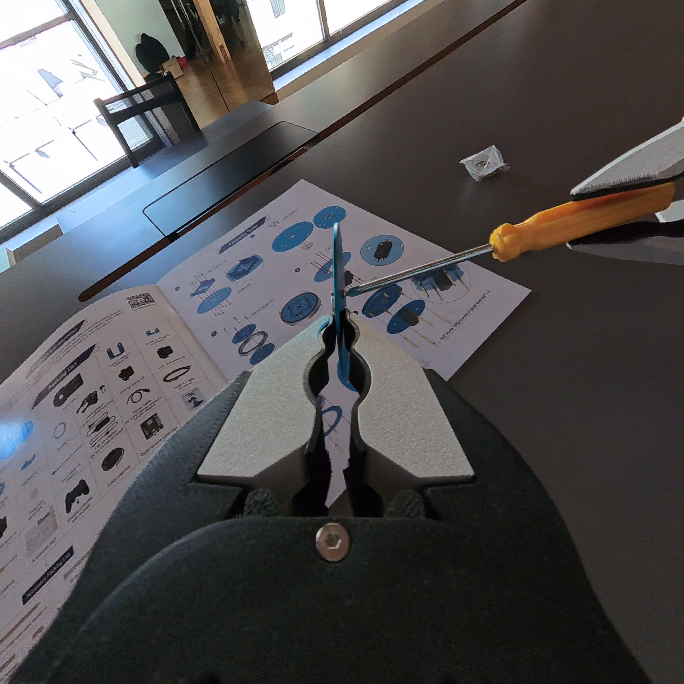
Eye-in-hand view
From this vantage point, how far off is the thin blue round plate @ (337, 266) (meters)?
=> approx. 0.120 m
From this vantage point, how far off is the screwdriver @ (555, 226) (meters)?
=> approx. 0.127 m
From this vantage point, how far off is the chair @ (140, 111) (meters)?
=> approx. 1.550 m
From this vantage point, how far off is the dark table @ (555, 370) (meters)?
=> approx. 0.184 m
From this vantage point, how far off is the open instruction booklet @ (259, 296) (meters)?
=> approx. 0.269 m
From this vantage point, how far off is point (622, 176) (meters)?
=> approx. 0.114 m
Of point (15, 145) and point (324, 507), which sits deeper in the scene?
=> point (15, 145)
